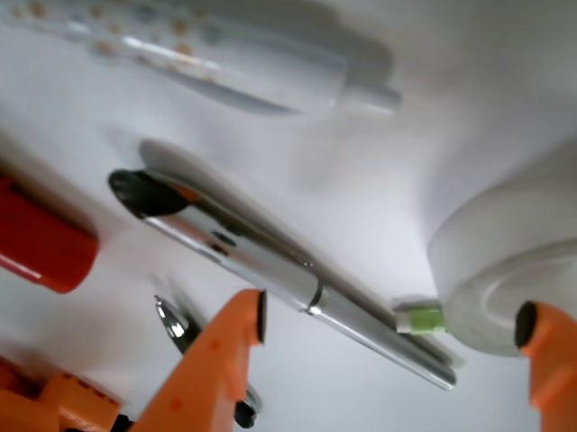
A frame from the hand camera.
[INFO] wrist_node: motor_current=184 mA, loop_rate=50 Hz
### Which of the two, the point at (559, 296) or the point at (347, 382), is further from the camera? Use a full sentence.
Of the point at (559, 296) and the point at (347, 382), the more distant from the viewpoint is the point at (347, 382).

### How far does the point at (288, 61) lie from the point of view of this shot? Use a full sentence.
From where the picture was taken, the point at (288, 61) is about 5.1 cm away.

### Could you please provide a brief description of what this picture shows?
The picture shows several pens, a red object and a whitish round object lying on a pale surface, with orange gripper fingers visible at the lower edge.

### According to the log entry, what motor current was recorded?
184 mA

### The point at (359, 351) and the point at (247, 137): which is further from the camera? Use a full sentence.
Between the point at (359, 351) and the point at (247, 137), the more distant from the lens is the point at (359, 351).

### What distance is the chrome pen located at (289, 271) from the camera at? Use a full sentence.
The z-distance from the camera to the chrome pen located at (289, 271) is 8.6 cm.

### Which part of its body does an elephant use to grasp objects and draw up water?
An elephant uses its trunk to grasp objects and draw up water.

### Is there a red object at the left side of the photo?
Yes, a red object is visible at the left side.

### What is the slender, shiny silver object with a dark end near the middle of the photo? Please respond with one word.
Pen

